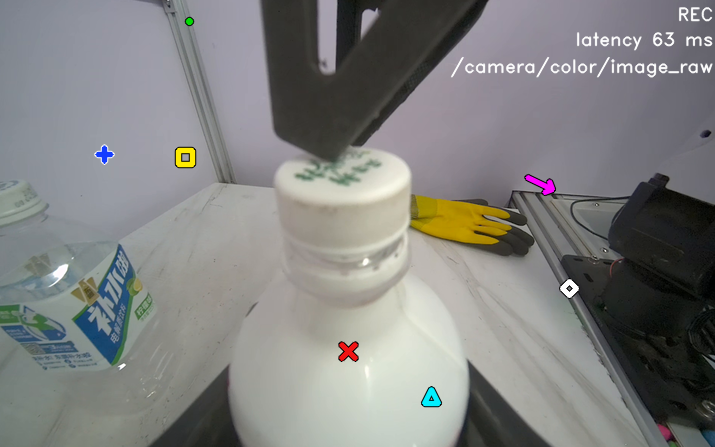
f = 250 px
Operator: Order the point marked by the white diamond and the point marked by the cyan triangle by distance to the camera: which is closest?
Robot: point marked by the cyan triangle
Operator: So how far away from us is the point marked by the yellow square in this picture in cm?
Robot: 59.8
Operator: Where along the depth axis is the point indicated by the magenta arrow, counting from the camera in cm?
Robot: 55.9
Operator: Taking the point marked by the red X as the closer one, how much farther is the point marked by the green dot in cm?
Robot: 47.5
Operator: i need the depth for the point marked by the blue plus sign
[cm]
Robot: 44.0
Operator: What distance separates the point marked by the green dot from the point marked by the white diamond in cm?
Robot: 82.7
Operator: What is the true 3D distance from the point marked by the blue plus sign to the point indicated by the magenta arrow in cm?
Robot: 87.6
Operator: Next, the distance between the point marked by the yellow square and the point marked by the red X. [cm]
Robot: 69.6
